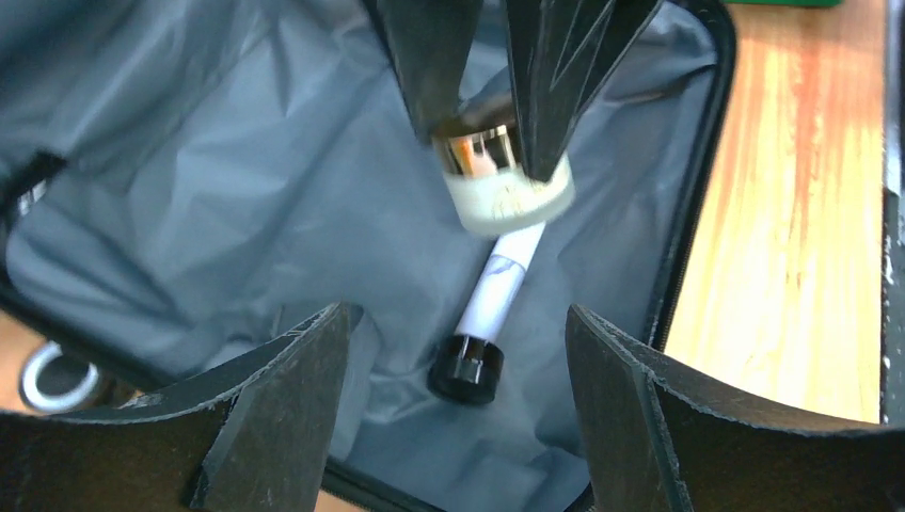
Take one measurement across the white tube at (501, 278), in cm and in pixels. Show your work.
Actual size: about 2.9 cm
Edges: (483, 270), (518, 286)
Apparent size = sqrt((518 - 483)^2 + (286 - 270)^2) = 38 px
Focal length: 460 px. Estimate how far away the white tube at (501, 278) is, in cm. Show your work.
Distance from the camera = focal length * actual size / apparent size = 460 * 2.9 / 38 = 35.1 cm
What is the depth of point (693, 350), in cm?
34.5
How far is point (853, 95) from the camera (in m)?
0.437
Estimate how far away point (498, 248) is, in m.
0.360
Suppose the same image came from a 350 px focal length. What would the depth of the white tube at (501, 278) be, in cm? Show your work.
Distance from the camera = focal length * actual size / apparent size = 350 * 2.9 / 38 = 26.7 cm
